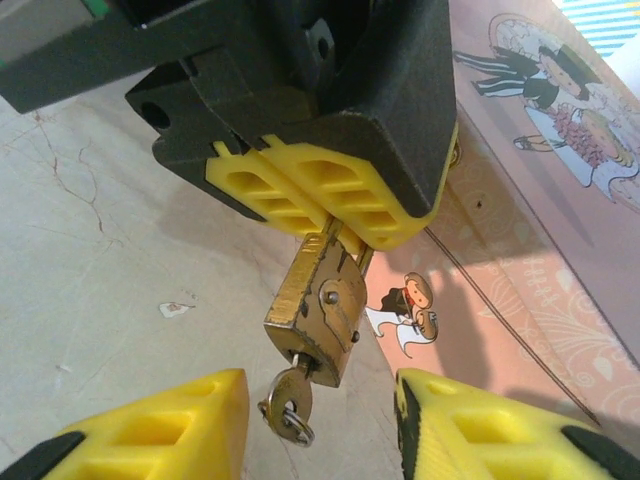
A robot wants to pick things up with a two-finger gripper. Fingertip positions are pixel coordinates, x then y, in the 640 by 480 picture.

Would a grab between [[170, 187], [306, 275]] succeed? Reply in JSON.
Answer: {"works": false, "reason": "finger_hits_object"}

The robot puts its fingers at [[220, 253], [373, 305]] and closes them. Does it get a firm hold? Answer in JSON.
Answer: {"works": true}

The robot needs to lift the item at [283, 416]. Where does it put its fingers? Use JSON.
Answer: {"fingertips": [[206, 307], [359, 384]]}

